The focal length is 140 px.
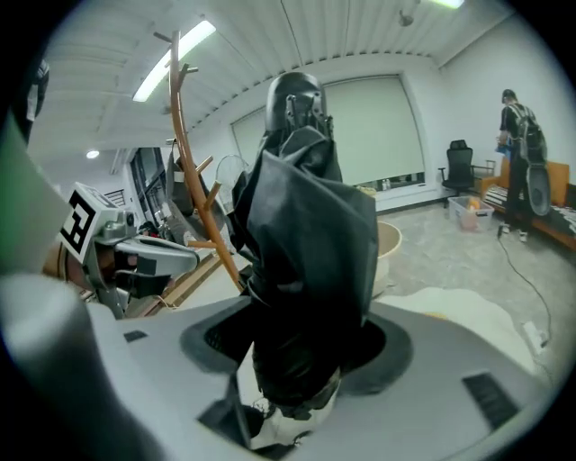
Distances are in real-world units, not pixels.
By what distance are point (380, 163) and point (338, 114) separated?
1.113 m

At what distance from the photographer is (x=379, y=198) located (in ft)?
6.603

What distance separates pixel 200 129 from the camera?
2.152 meters

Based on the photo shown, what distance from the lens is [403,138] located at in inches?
67.45

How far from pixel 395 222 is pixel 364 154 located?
4.165ft

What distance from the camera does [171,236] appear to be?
233.0 cm

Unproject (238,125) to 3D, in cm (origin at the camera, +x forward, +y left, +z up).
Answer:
(222.8, 113.7, 210.2)

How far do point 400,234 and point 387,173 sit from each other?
194.9 centimetres

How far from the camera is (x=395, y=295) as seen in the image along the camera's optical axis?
0.796 metres

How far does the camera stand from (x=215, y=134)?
2191mm

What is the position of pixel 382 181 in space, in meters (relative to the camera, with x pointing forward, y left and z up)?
(2.122, -1.582, 0.868)

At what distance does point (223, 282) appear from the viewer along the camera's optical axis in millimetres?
1692

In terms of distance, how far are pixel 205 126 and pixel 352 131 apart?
2889mm

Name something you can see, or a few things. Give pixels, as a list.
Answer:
- person (523,162)

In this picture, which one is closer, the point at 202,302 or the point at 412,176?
the point at 202,302

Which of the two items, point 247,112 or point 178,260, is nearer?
point 178,260

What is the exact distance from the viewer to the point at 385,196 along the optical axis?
1979 mm
